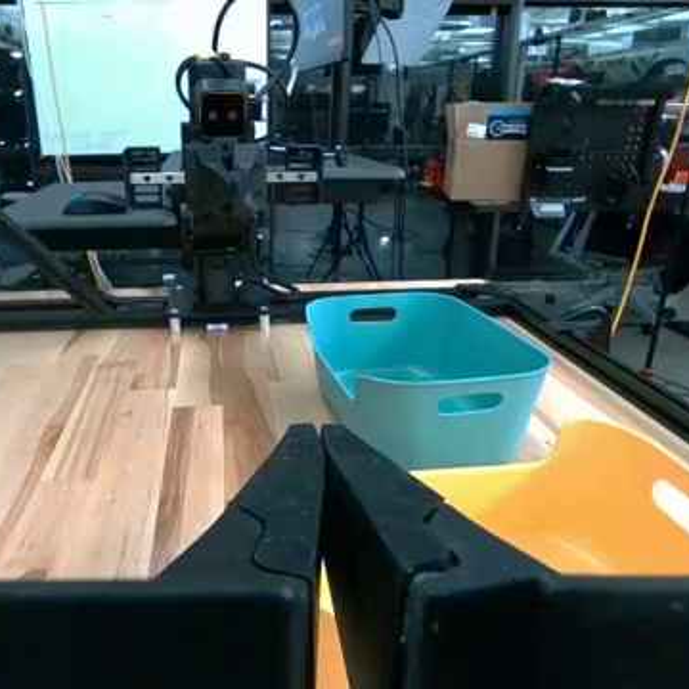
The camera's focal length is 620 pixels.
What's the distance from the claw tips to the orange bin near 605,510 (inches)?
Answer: It's 11.9 in.
